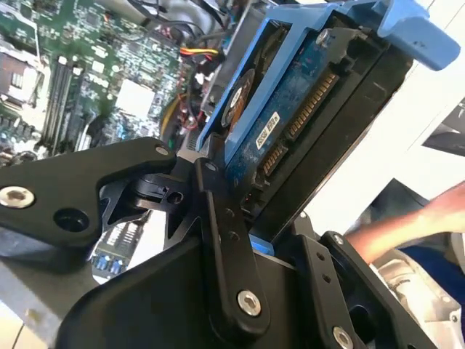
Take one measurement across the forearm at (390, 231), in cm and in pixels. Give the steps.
Actual span ≈ 7.8 cm
Endpoints: (385, 220), (397, 245)
Span in pixels = √((397 - 385)² + (245 - 220)²) = 28 px
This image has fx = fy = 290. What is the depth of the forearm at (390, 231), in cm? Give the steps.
Depth = focal length · actual span / span in pixels = 290 · 7.8 / 28 = 80.8 cm
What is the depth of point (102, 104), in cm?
43.8
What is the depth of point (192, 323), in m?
0.063
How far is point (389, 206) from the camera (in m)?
0.807
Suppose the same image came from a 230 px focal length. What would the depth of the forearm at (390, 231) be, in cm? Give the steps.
Depth = focal length · actual span / span in pixels = 230 · 7.8 / 28 = 64.1 cm
